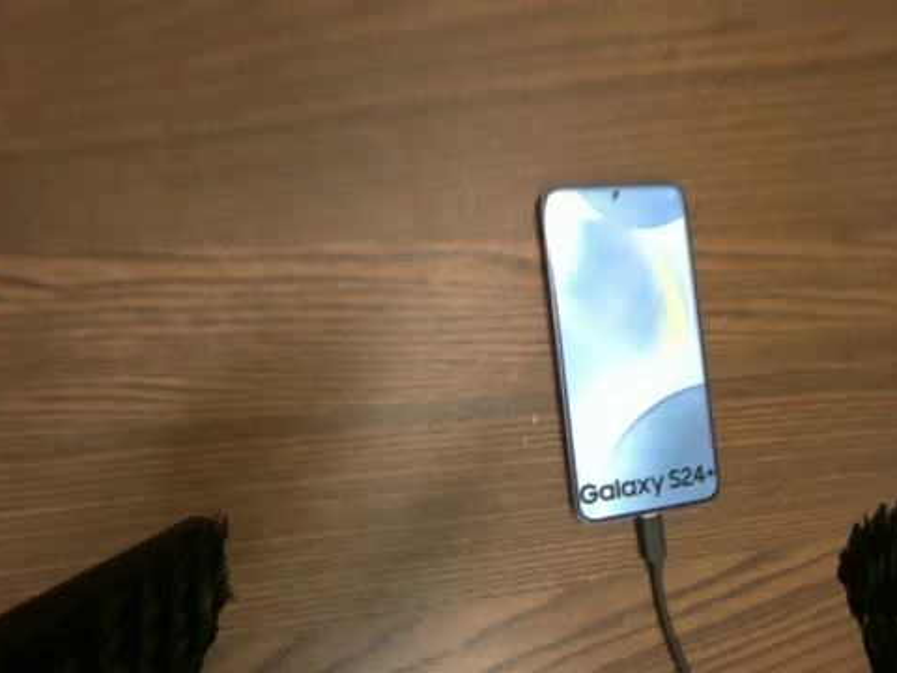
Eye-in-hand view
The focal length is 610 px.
Q1. With respect to the gripper, is the phone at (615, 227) located on the left or on the right?
A1. right

Q2. Need depth of the phone from the camera.
A2. 29.4 cm

